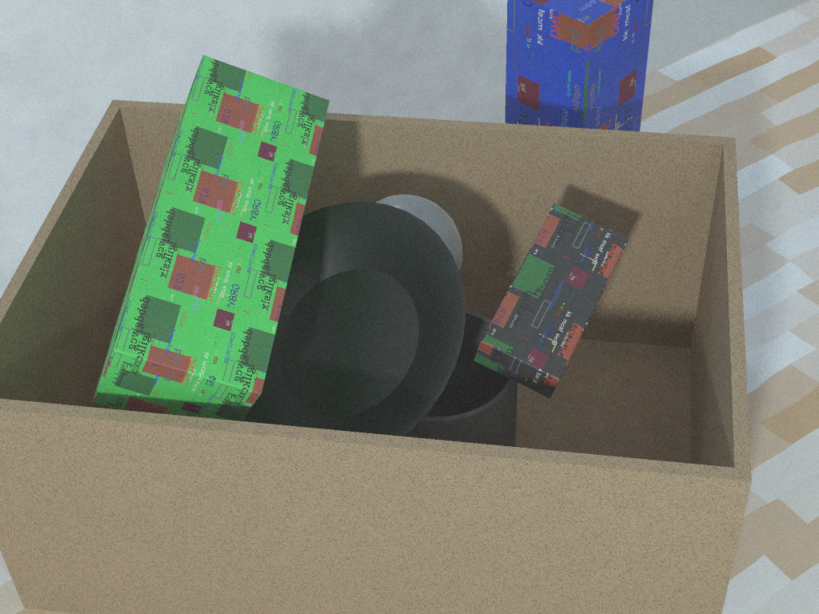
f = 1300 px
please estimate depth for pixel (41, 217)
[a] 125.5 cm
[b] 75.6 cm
[a] 125.5 cm
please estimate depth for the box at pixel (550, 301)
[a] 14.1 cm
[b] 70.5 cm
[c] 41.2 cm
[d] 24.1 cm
[b] 70.5 cm
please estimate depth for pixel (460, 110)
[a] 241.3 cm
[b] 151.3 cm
[b] 151.3 cm
